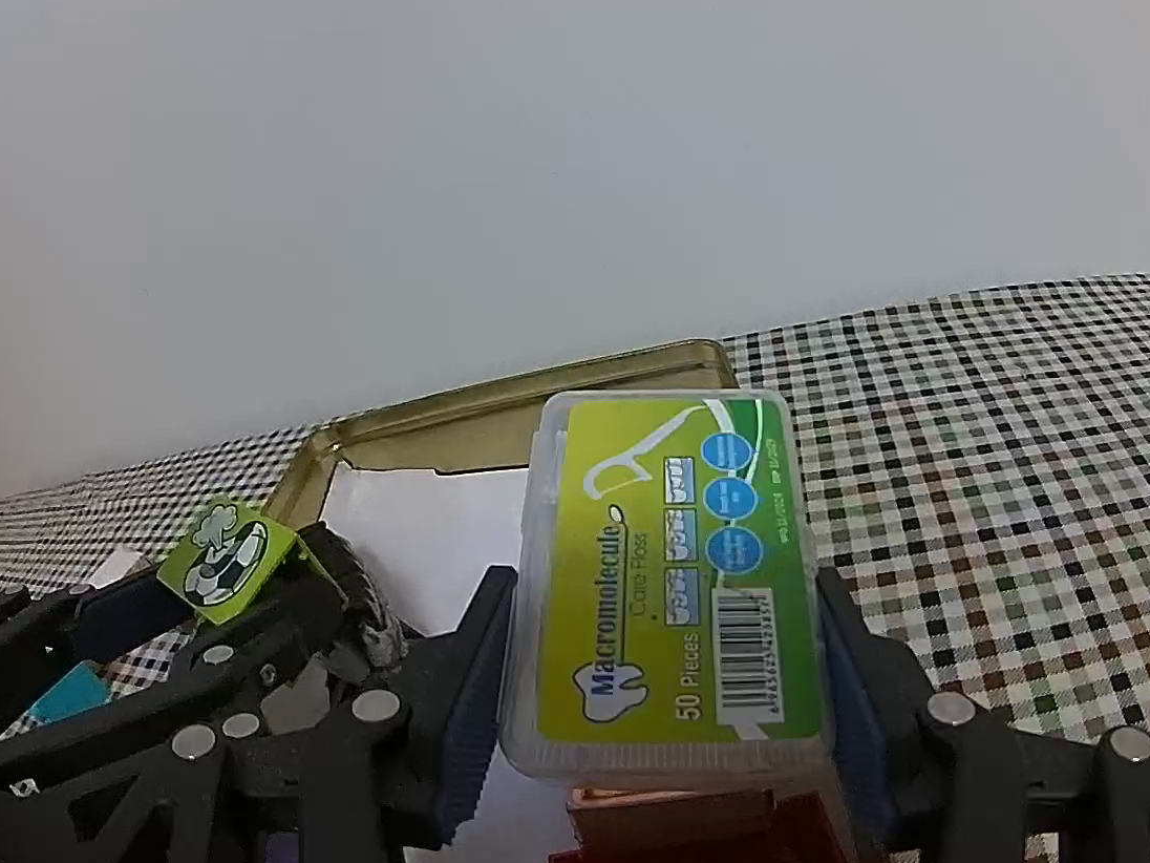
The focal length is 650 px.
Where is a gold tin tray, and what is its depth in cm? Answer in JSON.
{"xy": [478, 427], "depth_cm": 26.7}
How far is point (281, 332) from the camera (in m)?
0.349
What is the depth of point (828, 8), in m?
0.255
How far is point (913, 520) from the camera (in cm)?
21.0
